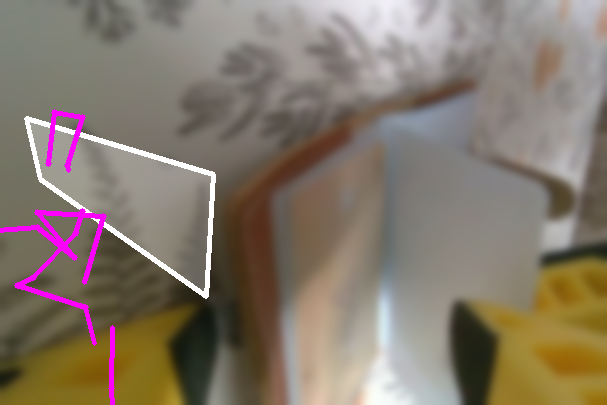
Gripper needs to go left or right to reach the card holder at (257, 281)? left
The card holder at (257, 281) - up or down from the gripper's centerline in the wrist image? up
